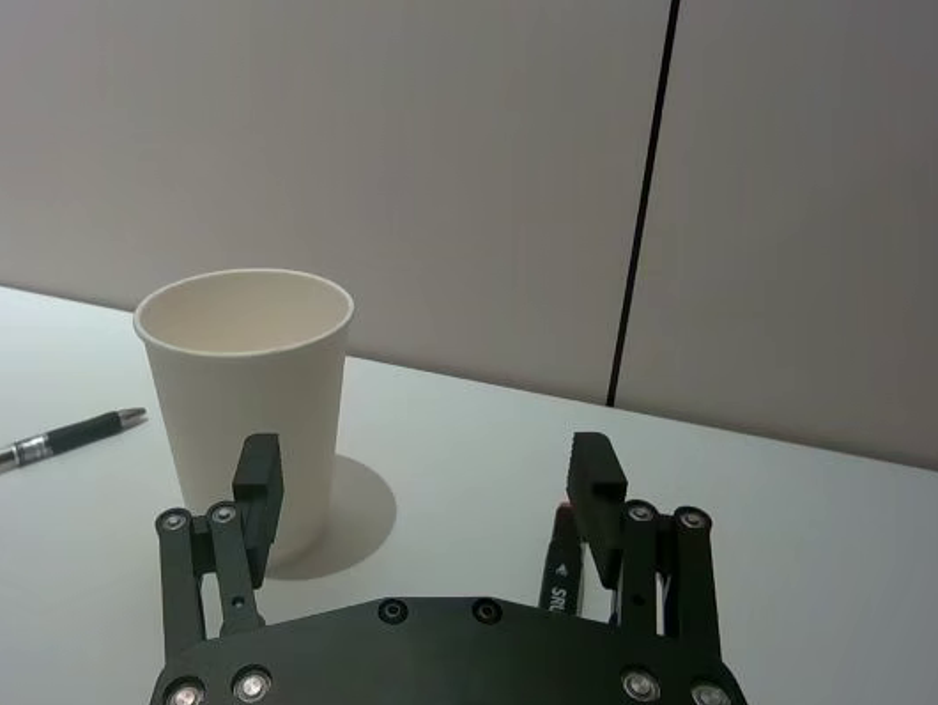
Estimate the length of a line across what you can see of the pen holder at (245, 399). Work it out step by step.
Real span ≈ 7.4 cm
Opposite edges: (157, 401), (336, 425)
Span in the image = √((336 - 157)² + (425 - 401)²) = 181 px
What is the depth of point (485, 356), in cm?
45.7
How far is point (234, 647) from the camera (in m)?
0.11
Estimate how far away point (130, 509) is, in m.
0.34
